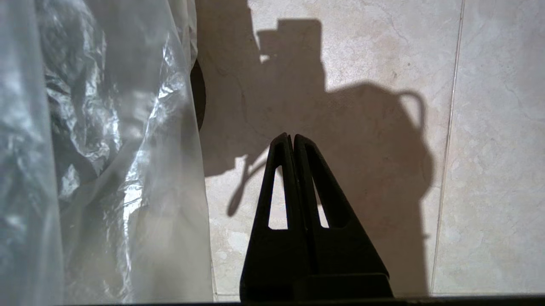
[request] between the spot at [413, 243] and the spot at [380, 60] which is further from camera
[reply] The spot at [413, 243].
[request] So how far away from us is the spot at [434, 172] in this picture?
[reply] 329 mm.
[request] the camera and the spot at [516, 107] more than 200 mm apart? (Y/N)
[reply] Y.
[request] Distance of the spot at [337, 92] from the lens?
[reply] 312 mm.
